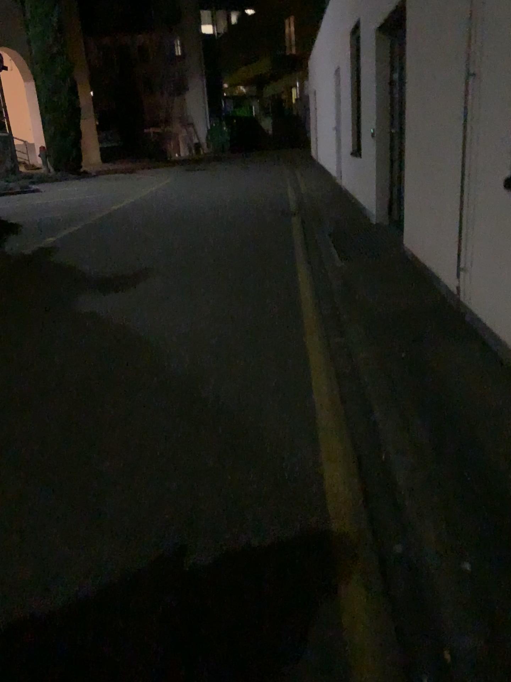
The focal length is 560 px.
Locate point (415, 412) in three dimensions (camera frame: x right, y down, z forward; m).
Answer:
(0.76, 0.37, 2.65)

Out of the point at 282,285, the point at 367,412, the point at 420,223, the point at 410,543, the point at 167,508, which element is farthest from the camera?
the point at 282,285

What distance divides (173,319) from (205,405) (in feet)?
4.65

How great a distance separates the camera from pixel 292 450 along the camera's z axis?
96.7 inches

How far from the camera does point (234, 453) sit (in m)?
2.46

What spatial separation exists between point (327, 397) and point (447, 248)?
1.58 m

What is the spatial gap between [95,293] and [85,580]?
339 cm

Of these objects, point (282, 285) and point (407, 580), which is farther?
point (282, 285)

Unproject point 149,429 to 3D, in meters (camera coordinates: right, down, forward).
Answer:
(-0.51, 0.46, 2.71)

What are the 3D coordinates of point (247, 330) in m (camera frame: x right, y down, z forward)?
(-0.05, -0.02, 3.92)

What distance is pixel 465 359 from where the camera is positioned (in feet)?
10.2

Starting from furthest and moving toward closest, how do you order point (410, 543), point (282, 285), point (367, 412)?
point (282, 285) > point (367, 412) > point (410, 543)

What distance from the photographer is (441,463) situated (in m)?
2.24

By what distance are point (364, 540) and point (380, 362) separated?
1470 millimetres

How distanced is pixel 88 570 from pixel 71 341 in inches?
89.3

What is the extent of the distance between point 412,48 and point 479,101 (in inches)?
56.8

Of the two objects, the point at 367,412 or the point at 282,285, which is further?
the point at 282,285

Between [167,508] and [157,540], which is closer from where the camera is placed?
[157,540]

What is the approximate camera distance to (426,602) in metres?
1.64

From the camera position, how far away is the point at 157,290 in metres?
4.89

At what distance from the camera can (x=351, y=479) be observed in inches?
88.3

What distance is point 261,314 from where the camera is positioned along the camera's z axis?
13.8ft

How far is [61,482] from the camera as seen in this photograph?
2328 mm
